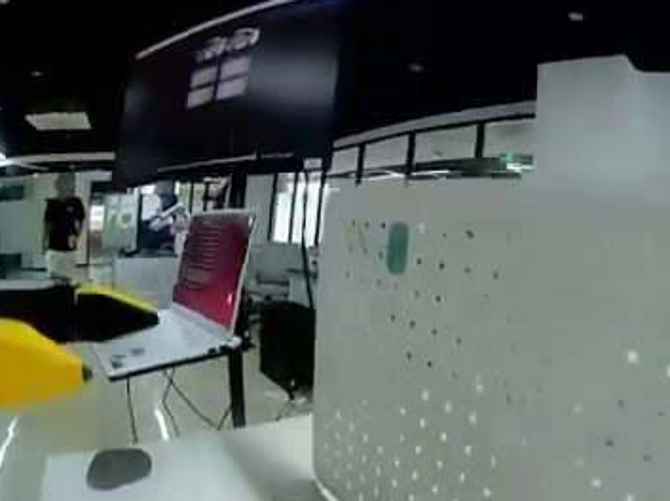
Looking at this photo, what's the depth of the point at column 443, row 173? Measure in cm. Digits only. 436.8
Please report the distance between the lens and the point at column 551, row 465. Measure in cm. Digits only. 19.3
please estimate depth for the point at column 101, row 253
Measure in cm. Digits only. 493.9
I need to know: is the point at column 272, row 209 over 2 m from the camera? yes
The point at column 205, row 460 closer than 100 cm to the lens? yes
